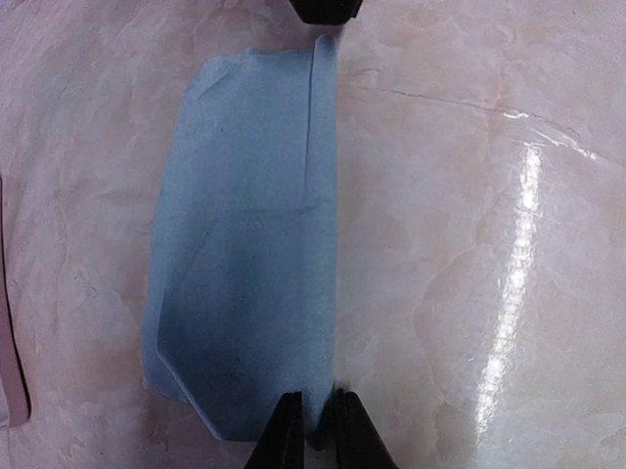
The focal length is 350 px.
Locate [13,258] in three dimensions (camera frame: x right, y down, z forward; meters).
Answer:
(-0.172, 0.013, 0.144)

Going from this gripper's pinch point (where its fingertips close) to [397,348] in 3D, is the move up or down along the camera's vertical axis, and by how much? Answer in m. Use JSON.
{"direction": "up", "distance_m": 0.018}

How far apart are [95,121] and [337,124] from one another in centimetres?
12.2

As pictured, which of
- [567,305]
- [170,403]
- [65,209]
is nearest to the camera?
[567,305]

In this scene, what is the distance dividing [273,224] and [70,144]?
0.125 meters

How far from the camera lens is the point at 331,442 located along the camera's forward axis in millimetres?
95

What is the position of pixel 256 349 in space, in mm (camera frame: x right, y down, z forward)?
(-18, 36, 106)

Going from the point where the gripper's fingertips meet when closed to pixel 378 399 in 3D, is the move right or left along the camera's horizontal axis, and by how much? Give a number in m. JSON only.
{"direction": "right", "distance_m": 0.018}

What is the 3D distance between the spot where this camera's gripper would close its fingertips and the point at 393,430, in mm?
25

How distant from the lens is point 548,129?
3.73 inches

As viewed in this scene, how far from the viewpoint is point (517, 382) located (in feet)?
0.280

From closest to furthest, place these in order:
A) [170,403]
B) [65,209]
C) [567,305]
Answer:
[567,305]
[170,403]
[65,209]

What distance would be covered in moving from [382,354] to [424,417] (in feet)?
0.080

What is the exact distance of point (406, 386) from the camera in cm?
9.3

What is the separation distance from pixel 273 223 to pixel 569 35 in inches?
5.56

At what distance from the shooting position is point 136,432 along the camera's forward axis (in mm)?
111

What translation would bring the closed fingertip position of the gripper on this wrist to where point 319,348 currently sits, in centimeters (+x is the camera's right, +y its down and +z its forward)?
(0.0, -1.7, 0.7)

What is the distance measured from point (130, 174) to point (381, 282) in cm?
10.8

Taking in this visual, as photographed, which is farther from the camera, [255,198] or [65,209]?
[65,209]

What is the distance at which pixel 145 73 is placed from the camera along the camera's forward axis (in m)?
0.139

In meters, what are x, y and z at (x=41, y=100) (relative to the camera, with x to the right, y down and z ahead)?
(-0.176, -0.087, 0.162)

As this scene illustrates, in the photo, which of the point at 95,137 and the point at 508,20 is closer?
the point at 508,20

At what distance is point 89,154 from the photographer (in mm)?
138

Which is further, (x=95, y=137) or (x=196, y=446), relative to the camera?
(x=95, y=137)

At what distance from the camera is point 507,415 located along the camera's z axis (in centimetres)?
8.4

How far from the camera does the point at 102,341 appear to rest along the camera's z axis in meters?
0.120

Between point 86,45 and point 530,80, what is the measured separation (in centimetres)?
23.6
